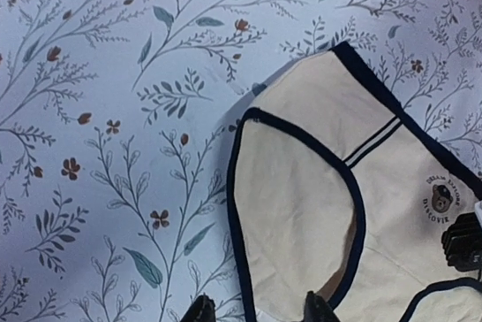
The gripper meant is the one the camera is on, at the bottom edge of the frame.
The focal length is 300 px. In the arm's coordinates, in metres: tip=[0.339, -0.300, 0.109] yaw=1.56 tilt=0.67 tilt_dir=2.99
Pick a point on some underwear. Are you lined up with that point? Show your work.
Underwear: pixel (345, 197)
Where the gripper would land if lowered vertically: (243, 266)
Gap right in the image ≈ 0.073 m
Gap up in the image ≈ 0.046 m
Image right, in the arm's axes = (cos(yaw), sin(yaw)) = (cos(1.56), sin(1.56)) = (0.011, 1.000)
Image up, in the arm's axes = (-sin(yaw), cos(yaw)) = (-1.000, 0.011)
Move = gap right × image right + gap up × image up = 0.073 × (0.011, 1.000) + 0.046 × (-1.000, 0.011) = (-0.045, 0.074) m
Goal = tip + move = (0.339, -0.300) + (-0.045, 0.074) = (0.294, -0.226) m
Distance to move = √((-0.045)² + 0.074²) = 0.087 m
Lined up (within 0.02 m)? 0.087 ≥ 0.02, so no
